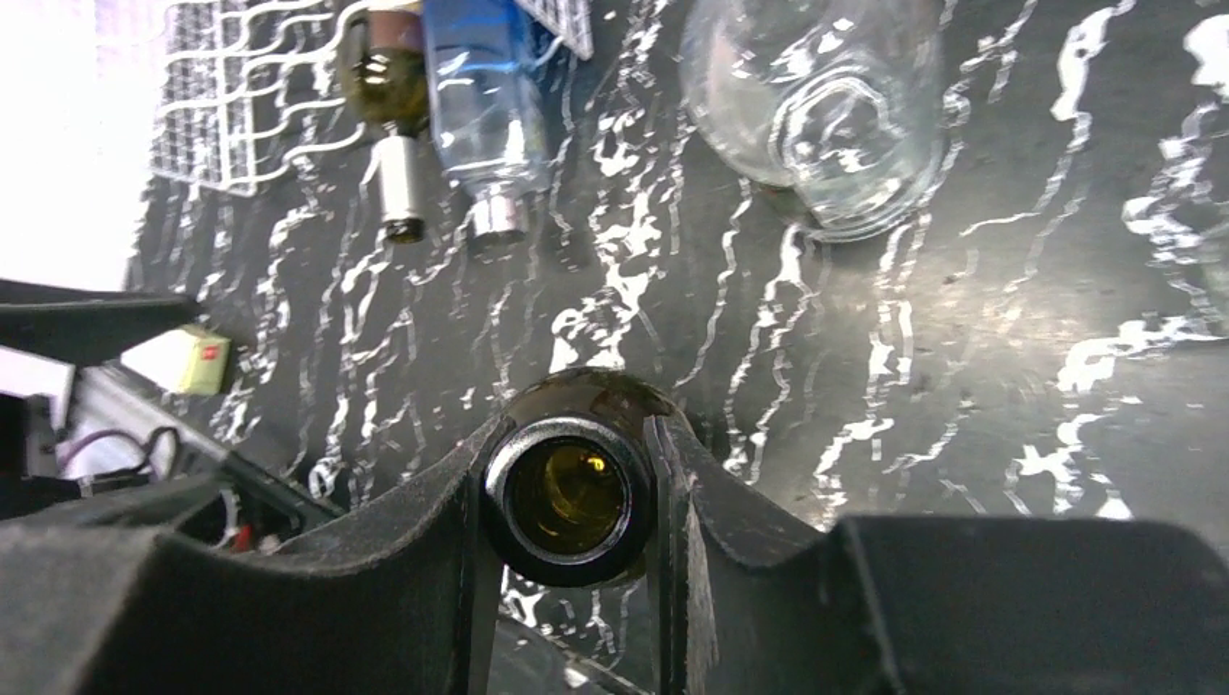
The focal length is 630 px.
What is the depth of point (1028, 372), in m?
0.304
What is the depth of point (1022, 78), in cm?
31.0
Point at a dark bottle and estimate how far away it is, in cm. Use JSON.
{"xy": [381, 68], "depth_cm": 42.3}
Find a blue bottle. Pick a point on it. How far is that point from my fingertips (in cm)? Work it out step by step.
Where the fingertips would meet: pixel (582, 428), depth ≈ 14.9 cm
Blue bottle: pixel (489, 131), depth ≈ 38.0 cm
Ahead = object depth - fingertip depth = 38.0 - 14.9 = 23.1 cm
Right of the fingertips ≈ -6.9 cm
Down from the fingertips ≈ -15.3 cm
Distance = √(ahead² + right² + down²) = √(23.1² + (-6.9)² + (-15.3)²) = 28.6 cm
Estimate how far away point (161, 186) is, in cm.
66.2
